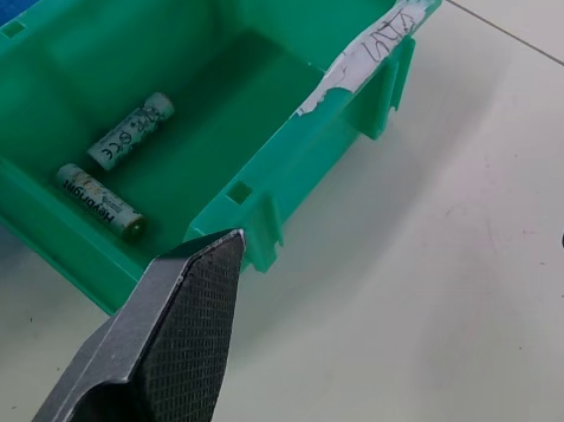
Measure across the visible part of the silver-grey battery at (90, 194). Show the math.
Real span ≈ 5.2 cm
Edges: (59, 170), (142, 235)
Span in the image = √((142 − 59)² + (235 − 170)²) = 105 px
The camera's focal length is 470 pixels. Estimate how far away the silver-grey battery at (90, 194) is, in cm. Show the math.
Distance = focal length × real span ÷ span in the image = 470 × 5.2 ÷ 105 = 23.3 cm
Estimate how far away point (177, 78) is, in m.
0.26
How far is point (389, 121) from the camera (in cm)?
26.4
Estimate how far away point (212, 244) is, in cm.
8.9
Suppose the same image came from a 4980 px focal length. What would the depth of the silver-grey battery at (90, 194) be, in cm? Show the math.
Distance = focal length × real span ÷ span in the image = 4980 × 5.2 ÷ 105 = 246.6 cm
